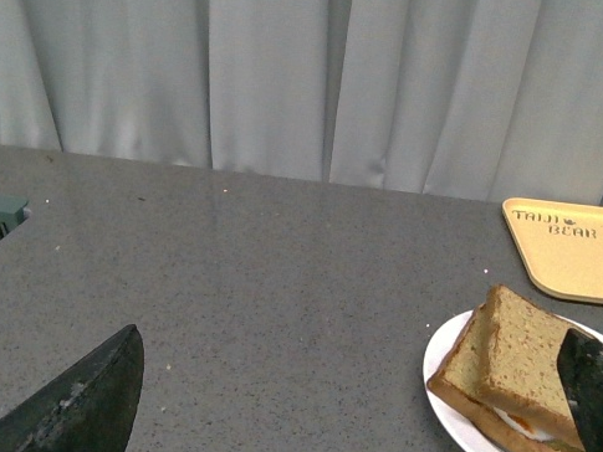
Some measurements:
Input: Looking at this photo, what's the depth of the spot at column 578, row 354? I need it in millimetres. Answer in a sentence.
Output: The depth is 92 millimeters.
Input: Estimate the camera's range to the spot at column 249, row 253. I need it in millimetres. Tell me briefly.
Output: Close to 589 millimeters.
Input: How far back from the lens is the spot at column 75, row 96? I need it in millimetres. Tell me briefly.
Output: 778 millimeters or so.
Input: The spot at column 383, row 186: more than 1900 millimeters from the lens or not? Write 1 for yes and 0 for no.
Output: 0
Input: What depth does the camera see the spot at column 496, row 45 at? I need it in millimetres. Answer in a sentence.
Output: That's 623 millimeters.
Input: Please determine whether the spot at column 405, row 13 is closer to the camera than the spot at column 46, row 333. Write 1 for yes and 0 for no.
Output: 0
